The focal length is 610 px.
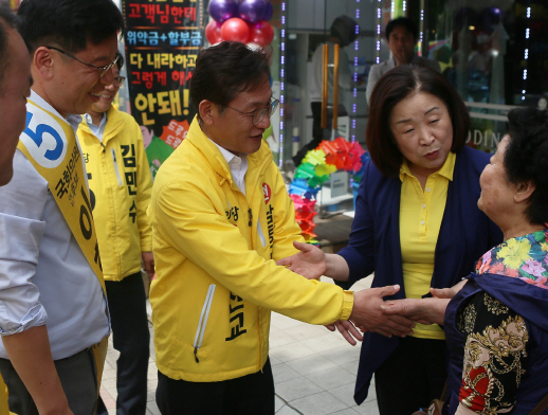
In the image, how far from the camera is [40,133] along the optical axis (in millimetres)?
1720

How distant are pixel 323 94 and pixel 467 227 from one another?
4873mm

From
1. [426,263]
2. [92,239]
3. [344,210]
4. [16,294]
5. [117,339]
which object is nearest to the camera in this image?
[16,294]

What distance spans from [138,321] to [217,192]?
144 centimetres

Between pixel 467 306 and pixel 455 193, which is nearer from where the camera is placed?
pixel 467 306

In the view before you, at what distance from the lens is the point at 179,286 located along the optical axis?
214cm

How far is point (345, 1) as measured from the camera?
279 inches

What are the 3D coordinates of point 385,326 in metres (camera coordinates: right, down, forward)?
(0.39, 0.41, 2.16)

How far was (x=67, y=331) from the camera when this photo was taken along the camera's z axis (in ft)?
6.00

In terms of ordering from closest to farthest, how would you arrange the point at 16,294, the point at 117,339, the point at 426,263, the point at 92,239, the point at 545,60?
the point at 16,294 < the point at 92,239 < the point at 426,263 < the point at 117,339 < the point at 545,60

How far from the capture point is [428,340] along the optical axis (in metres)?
2.25

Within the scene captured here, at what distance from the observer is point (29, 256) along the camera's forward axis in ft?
5.29

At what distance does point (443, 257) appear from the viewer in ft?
7.24

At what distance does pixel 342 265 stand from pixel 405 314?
422 millimetres

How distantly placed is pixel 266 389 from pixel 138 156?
159cm

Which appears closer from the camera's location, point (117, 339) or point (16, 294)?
point (16, 294)

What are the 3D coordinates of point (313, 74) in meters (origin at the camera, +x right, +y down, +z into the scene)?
(0.53, -1.76, 8.11)

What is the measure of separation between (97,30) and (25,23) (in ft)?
0.69

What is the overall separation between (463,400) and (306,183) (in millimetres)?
4446

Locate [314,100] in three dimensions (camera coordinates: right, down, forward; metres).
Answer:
(0.54, -1.43, 8.17)

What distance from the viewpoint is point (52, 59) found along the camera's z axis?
1.81m

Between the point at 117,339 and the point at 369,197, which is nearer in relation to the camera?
the point at 369,197

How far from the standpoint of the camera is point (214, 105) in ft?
7.10
